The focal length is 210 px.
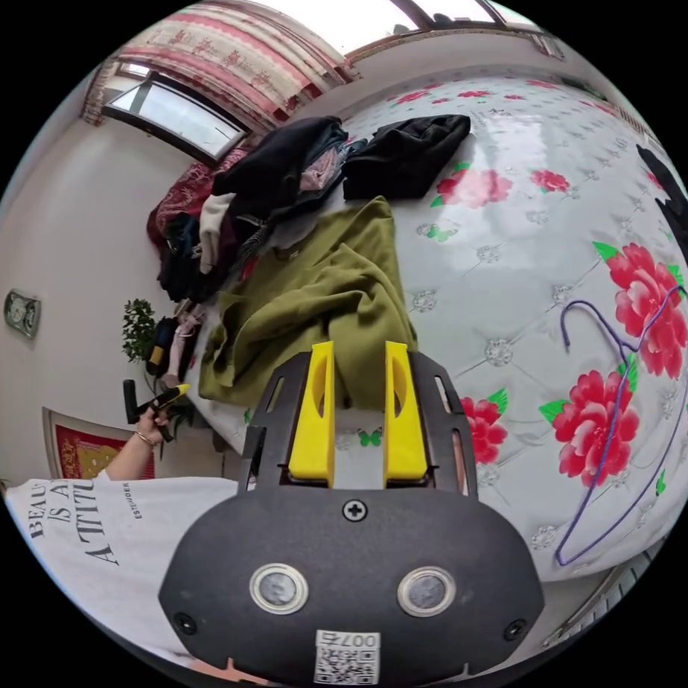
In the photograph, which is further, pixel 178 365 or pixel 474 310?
pixel 178 365

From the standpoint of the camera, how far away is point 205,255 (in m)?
0.66

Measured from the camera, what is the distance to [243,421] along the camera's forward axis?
41.3 cm

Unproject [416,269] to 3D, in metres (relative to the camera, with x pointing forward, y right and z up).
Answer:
(0.282, 0.105, 0.109)

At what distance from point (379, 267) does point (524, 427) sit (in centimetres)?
27.5

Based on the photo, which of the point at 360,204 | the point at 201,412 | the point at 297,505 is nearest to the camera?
the point at 297,505

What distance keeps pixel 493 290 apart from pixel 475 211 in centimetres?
14.7

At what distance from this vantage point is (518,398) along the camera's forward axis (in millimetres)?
163

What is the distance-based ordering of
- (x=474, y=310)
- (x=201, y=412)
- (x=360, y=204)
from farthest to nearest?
1. (x=201, y=412)
2. (x=360, y=204)
3. (x=474, y=310)

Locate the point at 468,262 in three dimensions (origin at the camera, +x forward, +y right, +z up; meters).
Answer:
(0.237, 0.165, 0.110)

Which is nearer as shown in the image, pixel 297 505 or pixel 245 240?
pixel 297 505

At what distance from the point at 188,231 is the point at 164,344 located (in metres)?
0.49

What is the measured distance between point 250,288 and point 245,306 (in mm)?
63

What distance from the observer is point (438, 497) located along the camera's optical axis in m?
0.04

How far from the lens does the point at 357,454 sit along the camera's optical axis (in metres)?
0.25

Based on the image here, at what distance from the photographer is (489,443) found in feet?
0.55

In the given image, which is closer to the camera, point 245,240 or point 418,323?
point 418,323

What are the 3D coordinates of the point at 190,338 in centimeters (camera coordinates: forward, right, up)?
(81.4, -71.0, 3.0)

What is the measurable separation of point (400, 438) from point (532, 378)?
197 mm

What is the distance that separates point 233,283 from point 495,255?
833 mm

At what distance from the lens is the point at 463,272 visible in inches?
9.35

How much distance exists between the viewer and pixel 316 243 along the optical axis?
1.434ft

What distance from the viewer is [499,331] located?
0.19 m
